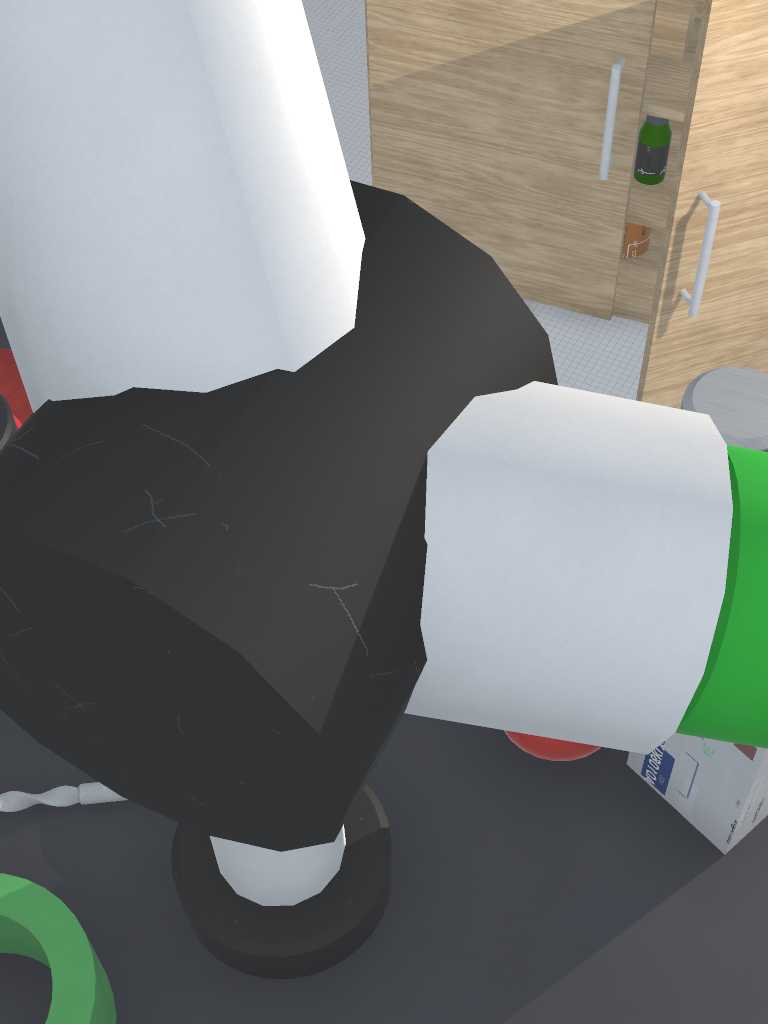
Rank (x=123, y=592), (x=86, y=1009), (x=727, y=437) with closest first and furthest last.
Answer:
1. (x=123, y=592)
2. (x=86, y=1009)
3. (x=727, y=437)

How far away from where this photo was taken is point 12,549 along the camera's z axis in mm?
182

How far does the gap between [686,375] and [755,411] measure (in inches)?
44.39

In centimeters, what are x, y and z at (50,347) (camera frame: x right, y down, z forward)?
(-4.8, -2.4, 19.8)

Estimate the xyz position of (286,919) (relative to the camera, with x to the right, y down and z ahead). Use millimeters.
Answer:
(-42, 175, 593)

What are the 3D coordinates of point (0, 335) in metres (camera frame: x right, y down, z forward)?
(-0.242, -0.111, 0.870)

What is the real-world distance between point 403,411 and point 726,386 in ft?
1.552

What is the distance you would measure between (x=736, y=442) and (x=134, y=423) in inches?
18.80

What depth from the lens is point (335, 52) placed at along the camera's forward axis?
2.413m

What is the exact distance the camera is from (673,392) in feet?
5.751

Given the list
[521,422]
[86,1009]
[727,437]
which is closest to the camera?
[521,422]

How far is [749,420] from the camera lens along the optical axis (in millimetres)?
631

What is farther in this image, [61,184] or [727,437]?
[727,437]

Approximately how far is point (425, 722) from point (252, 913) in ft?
0.460

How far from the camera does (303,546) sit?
0.604 ft

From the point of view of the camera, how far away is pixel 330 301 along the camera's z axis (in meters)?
0.200

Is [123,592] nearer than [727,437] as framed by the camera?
Yes

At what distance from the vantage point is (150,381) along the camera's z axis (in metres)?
0.193

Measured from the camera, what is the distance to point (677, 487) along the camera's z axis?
20.8 centimetres

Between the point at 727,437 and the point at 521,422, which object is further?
the point at 727,437

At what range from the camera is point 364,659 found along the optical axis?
189 mm

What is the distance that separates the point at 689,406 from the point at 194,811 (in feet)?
1.507

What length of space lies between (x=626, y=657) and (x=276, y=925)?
42.4 cm
